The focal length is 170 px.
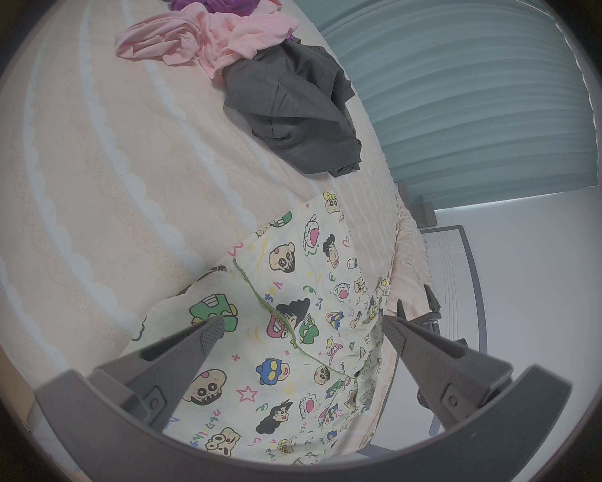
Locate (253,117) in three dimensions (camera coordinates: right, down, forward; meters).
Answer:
(-0.057, -0.147, 0.167)

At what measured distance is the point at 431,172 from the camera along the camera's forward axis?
113.2cm

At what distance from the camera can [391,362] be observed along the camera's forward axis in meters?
0.598

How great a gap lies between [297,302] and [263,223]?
0.106m

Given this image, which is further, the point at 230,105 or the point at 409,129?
the point at 409,129

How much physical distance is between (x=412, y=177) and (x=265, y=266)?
63.23 inches

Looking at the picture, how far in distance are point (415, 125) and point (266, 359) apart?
1552mm

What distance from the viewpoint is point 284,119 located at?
0.173 meters

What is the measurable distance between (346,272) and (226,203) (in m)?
0.267

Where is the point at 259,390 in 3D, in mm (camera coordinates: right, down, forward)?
(-50, 182, 159)

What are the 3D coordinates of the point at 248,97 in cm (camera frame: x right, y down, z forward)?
(-5.9, -16.0, 14.5)

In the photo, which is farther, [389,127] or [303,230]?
[389,127]

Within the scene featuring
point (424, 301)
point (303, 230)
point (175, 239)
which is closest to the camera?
point (175, 239)

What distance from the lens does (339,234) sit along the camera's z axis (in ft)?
1.049

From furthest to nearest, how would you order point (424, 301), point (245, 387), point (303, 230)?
point (424, 301) → point (303, 230) → point (245, 387)

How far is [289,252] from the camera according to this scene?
22.5 cm

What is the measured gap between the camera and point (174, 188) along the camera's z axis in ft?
0.423

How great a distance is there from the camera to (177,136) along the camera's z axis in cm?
12.8

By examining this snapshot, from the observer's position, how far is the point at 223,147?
0.166 metres

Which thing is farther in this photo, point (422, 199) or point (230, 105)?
point (422, 199)

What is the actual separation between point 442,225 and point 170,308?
64.30 inches

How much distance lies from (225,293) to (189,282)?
0.035 metres

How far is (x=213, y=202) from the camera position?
0.518ft
